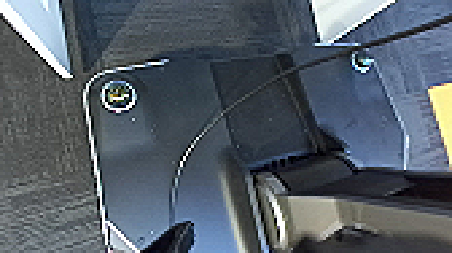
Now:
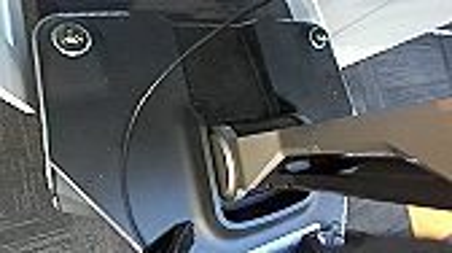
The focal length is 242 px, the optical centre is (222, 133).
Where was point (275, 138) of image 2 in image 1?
[332, 206]
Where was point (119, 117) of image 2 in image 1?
[166, 168]
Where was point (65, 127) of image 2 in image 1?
[117, 184]
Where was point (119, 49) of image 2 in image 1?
[162, 99]
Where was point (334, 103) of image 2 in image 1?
[384, 131]
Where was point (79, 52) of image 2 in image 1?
[125, 108]
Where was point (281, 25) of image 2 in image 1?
[319, 51]
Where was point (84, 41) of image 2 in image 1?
[130, 96]
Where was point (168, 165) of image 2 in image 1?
[214, 215]
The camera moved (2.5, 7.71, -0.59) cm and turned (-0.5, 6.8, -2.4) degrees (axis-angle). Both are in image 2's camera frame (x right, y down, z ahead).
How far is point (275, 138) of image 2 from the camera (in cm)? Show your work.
In image 1: (332, 206)
Lens distortion: small
Without the rotation = (332, 206) rotated by (0.5, -6.8, 2.4) degrees = (296, 204)
Disparity in y = 204 − 138 = 66 px
Pixels from centre = 204 − 133 = 71 px
Depth = (focal length × move down − pixels from centre × move ahead) / disparity = (242 × 7.71 − 71 × (-0.59)) / 66 = (1865.82 − (-41.89)) / 66 = 1907.71 / 66 = 28.9 cm
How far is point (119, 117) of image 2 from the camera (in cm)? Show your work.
In image 1: (166, 168)
Lens distortion: small
Without the rotation = (166, 168) rotated by (0.5, -6.8, 2.4) degrees = (133, 164)
Disparity in y = 164 − 117 = 47 px
Pixels from centre = 164 − 133 = 31 px
Depth = (focal length × move down − pixels from centre × move ahead) / disparity = (242 × 7.71 − 31 × (-0.59)) / 47 = (1865.82 − (-18.29)) / 47 = 1884.11 / 47 = 40.1 cm
